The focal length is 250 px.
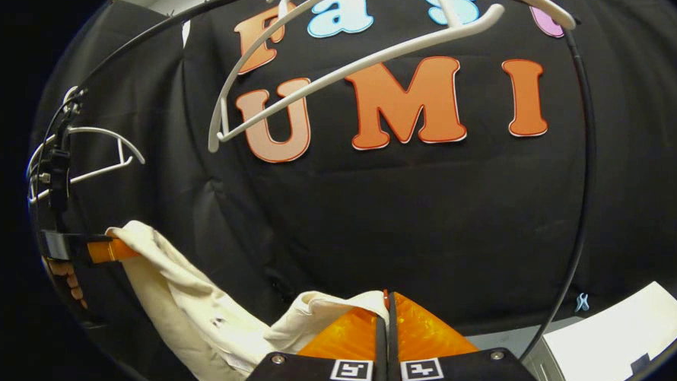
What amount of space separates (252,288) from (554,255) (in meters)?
1.412

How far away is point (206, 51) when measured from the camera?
79.2 centimetres

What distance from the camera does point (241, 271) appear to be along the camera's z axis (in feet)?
3.299

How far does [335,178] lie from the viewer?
889 mm

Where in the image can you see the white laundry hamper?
[617, 338]

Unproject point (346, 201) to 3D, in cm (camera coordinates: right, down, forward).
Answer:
(2.9, 4.5, 91.0)

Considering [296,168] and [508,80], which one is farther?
[296,168]

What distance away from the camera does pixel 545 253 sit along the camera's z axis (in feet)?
2.413

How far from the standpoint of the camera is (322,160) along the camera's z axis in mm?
880

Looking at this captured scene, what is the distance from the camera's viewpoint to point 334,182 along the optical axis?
896 mm

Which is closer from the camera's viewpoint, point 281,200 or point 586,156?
point 586,156

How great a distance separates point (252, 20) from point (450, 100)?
0.897m

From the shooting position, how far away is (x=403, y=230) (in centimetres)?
88.6

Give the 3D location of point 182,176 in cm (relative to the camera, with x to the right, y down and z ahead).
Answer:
(-65.3, -5.9, 85.1)

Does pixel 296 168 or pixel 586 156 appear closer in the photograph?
pixel 586 156

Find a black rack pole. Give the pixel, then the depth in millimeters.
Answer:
(586,192), 232 millimeters

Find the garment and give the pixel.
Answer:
(199, 306)

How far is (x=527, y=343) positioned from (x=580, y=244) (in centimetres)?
119.5

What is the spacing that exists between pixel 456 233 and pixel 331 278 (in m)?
0.599

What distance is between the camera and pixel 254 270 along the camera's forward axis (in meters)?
1.022
